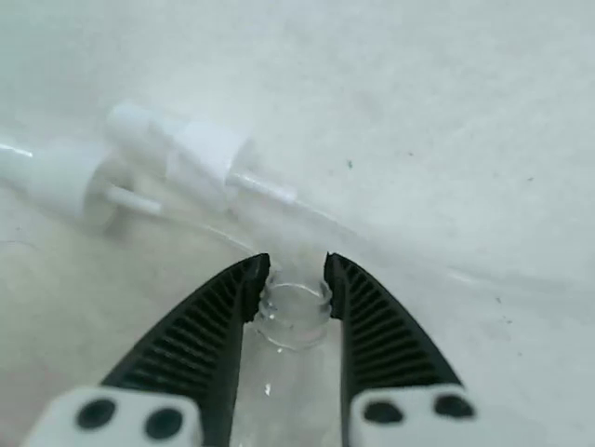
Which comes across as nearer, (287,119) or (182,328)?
(182,328)

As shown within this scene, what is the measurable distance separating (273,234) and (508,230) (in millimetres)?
88

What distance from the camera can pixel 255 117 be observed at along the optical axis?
0.154 meters

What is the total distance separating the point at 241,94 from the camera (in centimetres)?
15.2

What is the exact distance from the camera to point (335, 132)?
15.7cm

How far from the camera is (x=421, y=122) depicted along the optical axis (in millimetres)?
153

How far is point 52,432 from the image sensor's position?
7.0 centimetres

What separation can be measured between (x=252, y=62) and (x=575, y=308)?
152 millimetres

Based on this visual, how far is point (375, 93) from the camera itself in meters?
0.154

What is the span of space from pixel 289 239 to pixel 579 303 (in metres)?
0.113

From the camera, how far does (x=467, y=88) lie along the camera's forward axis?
0.484 ft

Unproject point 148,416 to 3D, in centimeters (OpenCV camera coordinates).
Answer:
(-2.5, 3.5, 7.4)

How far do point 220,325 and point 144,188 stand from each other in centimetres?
7.7

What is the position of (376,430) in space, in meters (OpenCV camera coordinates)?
(0.014, 0.036, 0.073)

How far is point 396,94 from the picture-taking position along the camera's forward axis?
15.3 cm

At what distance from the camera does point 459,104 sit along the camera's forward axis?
5.89 inches

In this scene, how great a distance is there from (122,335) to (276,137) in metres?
0.101

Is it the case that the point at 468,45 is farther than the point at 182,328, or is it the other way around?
the point at 468,45

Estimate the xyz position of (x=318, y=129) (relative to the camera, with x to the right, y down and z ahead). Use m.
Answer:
(0.010, -0.033, 0.157)

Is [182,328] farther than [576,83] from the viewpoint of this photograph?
No

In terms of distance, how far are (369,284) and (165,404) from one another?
63 millimetres
